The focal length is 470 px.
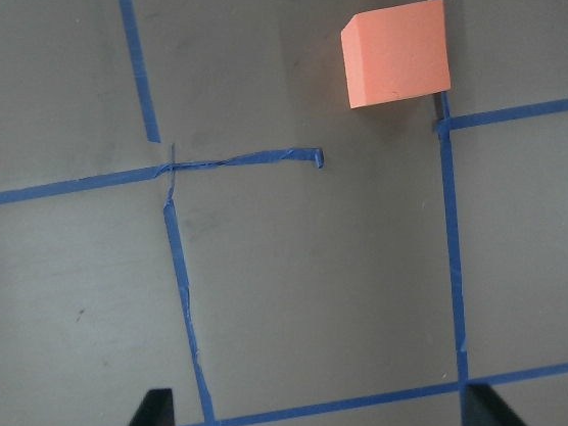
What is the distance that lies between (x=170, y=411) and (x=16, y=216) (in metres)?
0.331

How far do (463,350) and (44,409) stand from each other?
0.392 metres

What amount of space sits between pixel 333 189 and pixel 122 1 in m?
0.225

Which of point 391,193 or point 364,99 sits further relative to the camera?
point 391,193

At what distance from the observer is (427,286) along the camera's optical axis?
0.423m

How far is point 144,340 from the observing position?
42.3cm

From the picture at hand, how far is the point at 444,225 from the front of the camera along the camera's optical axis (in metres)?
0.414

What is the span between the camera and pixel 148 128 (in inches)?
15.39

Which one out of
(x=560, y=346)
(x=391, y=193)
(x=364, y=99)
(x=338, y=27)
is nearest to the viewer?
(x=364, y=99)

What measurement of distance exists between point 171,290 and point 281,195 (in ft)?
0.422

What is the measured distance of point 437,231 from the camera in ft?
1.361

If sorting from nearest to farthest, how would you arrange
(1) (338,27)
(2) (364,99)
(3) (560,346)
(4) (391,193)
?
1. (2) (364,99)
2. (1) (338,27)
3. (4) (391,193)
4. (3) (560,346)

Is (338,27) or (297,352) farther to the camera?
(297,352)

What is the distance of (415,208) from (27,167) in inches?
12.97

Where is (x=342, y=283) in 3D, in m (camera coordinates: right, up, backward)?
(0.052, -0.063, -0.420)

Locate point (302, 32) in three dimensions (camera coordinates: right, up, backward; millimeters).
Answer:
(15, 144, -382)

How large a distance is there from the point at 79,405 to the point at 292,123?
32.3cm

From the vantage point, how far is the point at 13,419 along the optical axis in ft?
1.418

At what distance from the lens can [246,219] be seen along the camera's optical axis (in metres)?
0.407

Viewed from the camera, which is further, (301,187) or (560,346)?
(560,346)

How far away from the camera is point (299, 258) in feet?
1.361

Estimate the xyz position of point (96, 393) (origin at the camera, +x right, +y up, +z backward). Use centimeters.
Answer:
(-17.3, -16.7, -43.1)

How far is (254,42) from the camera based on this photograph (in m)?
0.382
